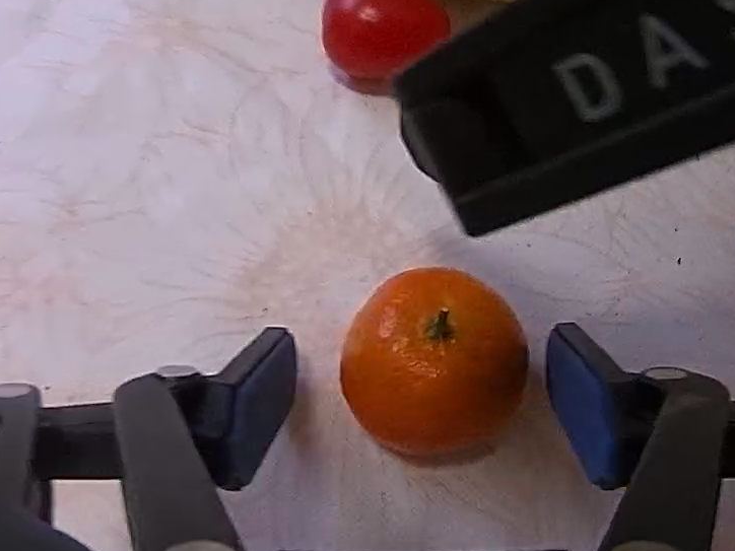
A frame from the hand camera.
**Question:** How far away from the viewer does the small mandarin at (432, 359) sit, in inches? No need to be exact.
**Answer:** 6 in

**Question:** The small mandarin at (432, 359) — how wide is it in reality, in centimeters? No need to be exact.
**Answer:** 4 cm

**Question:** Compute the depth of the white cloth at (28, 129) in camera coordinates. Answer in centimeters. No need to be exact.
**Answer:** 20 cm

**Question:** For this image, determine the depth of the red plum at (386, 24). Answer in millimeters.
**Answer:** 203 mm

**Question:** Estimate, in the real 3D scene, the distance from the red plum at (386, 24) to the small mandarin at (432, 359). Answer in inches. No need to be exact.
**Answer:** 4 in

